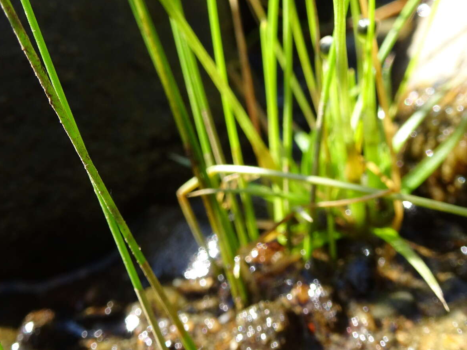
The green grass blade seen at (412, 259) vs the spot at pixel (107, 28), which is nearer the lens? The green grass blade seen at (412, 259).
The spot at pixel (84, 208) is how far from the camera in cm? About 12.4 centimetres.
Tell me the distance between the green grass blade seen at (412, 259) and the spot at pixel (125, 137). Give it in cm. About 5.9 centimetres.
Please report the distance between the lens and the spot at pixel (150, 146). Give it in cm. About 12.8 centimetres.
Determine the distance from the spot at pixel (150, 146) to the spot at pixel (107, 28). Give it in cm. About 2.5 centimetres.
